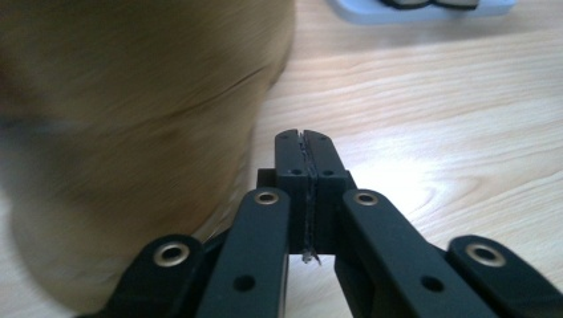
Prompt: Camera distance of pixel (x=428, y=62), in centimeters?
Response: 26.2

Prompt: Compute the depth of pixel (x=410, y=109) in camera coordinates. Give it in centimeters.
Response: 22.2

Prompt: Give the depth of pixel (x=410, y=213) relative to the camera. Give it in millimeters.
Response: 168

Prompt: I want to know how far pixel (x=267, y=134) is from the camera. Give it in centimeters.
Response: 18.9

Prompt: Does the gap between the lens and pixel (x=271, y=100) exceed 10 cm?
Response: yes

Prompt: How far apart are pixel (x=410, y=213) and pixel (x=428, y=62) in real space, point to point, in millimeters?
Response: 164

